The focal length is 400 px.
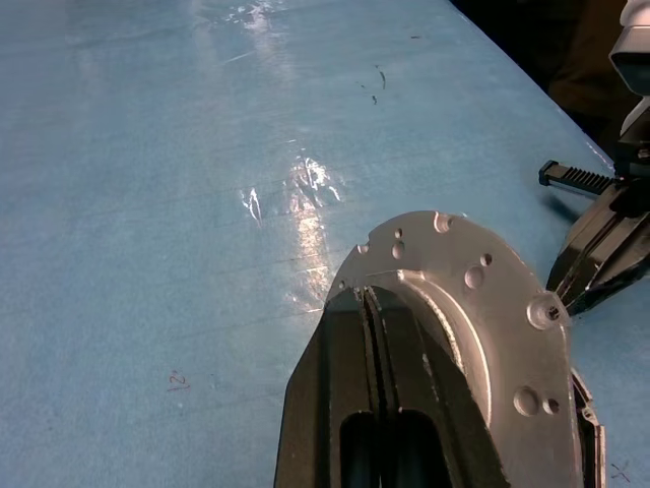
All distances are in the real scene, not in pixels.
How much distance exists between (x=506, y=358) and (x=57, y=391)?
20.3 centimetres

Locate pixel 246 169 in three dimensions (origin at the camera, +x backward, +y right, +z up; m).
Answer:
(-0.266, -0.052, 0.052)

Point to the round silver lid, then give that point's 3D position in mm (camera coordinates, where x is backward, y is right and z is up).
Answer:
[476,306], at (-100, 38, -15)

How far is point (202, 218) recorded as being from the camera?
245mm

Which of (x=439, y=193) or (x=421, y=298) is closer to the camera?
(x=421, y=298)

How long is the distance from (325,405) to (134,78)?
362mm

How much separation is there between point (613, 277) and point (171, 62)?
14.15 inches

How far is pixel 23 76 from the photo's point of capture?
1.164ft

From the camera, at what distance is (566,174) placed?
0.733 feet

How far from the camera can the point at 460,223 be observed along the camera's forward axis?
0.356 feet

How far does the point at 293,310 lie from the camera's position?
0.681 feet

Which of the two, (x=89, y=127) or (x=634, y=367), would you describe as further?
(x=89, y=127)

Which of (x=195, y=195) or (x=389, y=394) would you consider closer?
(x=389, y=394)

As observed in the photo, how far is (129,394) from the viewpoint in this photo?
18.7 cm

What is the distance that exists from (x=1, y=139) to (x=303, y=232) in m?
0.261

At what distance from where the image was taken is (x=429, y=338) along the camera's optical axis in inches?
2.98

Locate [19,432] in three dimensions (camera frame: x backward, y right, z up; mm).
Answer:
(-183, -140, -85)

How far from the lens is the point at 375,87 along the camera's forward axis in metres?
0.308
